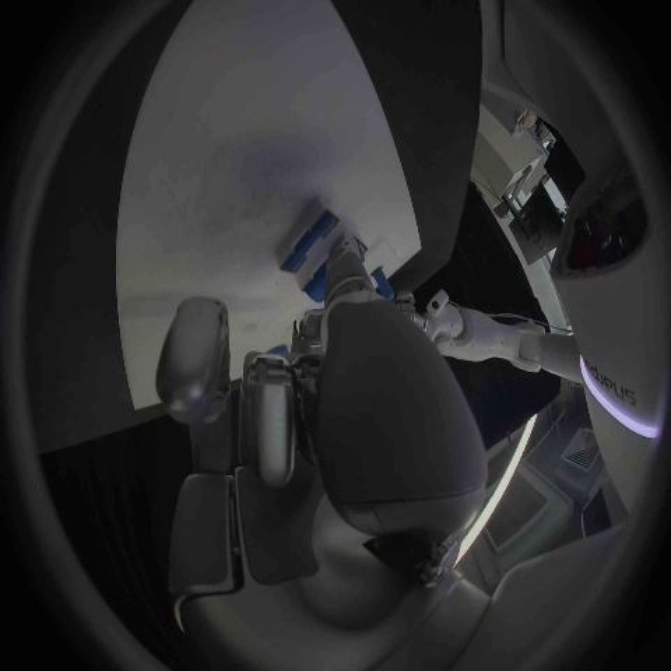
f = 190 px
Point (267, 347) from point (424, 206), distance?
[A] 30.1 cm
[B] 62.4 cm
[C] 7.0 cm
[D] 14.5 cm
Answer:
A
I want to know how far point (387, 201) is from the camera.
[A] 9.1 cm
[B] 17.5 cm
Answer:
B
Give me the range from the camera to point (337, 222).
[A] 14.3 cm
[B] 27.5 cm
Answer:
A
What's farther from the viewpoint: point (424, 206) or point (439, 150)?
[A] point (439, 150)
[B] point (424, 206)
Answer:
B
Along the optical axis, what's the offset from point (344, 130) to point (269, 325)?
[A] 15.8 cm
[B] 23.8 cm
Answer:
A
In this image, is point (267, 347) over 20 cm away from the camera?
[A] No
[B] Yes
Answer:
B
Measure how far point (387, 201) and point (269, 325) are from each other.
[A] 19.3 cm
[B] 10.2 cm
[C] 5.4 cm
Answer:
A
